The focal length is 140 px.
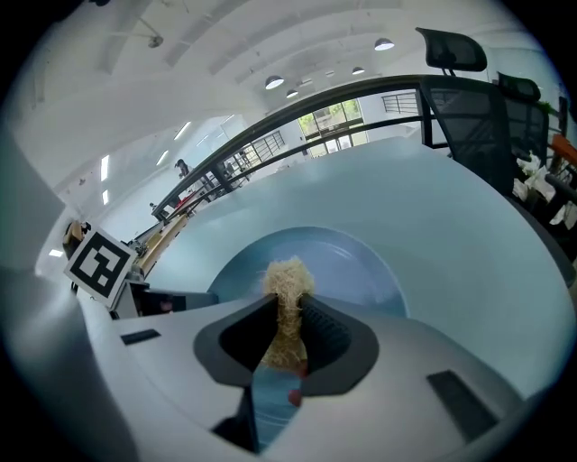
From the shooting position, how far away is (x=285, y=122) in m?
0.632

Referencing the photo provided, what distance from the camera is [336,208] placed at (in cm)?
25.5

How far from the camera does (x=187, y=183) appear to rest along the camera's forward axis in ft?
3.420

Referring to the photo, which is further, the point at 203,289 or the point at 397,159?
the point at 397,159

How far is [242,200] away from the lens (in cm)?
54.3

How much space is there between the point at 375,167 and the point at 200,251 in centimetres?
56.4

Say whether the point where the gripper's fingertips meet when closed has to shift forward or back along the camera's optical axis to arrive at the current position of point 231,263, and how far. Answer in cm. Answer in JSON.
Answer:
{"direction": "forward", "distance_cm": 10.3}

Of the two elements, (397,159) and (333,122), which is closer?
(397,159)

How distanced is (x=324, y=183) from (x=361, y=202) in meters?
0.143

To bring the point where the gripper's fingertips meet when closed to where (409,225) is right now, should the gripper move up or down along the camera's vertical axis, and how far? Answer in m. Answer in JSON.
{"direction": "up", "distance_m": 0.052}

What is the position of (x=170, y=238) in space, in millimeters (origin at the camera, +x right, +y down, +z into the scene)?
(-1058, 127, 986)

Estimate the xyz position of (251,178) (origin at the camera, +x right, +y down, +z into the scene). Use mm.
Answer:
(-1126, -1438, 3984)

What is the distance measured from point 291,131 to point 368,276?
276.02 inches

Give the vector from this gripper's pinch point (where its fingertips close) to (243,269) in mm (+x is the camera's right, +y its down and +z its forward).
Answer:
(-67, 21, 105)

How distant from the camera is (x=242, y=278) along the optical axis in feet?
0.667

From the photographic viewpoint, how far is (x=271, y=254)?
0.214 metres

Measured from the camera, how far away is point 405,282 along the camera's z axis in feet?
0.370

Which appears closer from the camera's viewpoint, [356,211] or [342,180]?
[356,211]

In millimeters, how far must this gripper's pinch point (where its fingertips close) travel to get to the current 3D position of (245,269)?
124

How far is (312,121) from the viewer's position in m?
5.151

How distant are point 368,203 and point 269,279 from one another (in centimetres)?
22.0

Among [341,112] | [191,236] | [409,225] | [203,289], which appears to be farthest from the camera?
[341,112]

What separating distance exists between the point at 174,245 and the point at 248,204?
462mm

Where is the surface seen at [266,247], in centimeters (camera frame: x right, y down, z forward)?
(-3.6, 3.8, 22.0)

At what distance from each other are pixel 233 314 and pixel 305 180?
1.352 feet

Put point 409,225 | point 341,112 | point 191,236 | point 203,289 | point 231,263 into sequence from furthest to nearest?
point 341,112
point 191,236
point 203,289
point 231,263
point 409,225

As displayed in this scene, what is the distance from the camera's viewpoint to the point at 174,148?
3.810 meters
